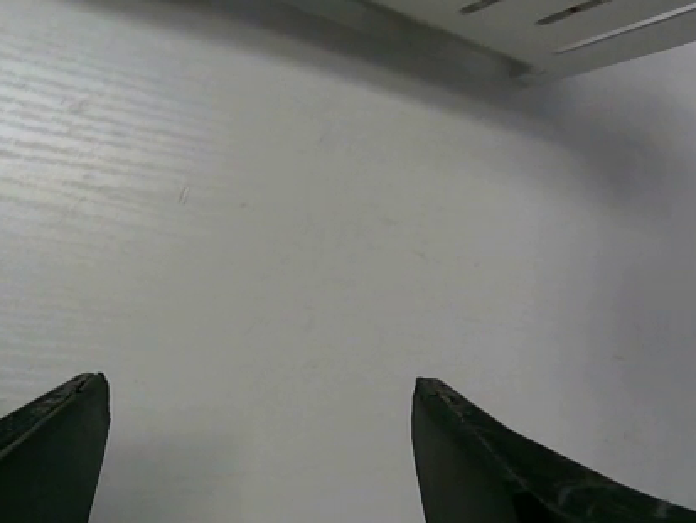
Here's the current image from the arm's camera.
Query: Compute the depth of the surface at 577,493 in camera coordinates.
a: 3.2 inches
b: 5.4 inches
Result: a
Query: Between the surface at 10,152 and the surface at 321,150, which is further from where the shot was taken?
a: the surface at 10,152
b: the surface at 321,150
Result: b
Query: Checking: how far is the surface at 393,124 from my camera right now?
a: 26.0 inches
b: 12.4 inches
Result: b
Query: From the viewpoint of this shot, is the surface at 181,481 under 5 inches away?
a: No
b: Yes
Result: a
Query: What's the depth of the surface at 444,299 in this frame?
a: 31.7 inches
b: 13.2 inches
c: 20.4 inches
Result: b
Query: Given 9 inches, is the surface at 396,174 nearer the camera than that?
a: No
b: Yes
Result: a
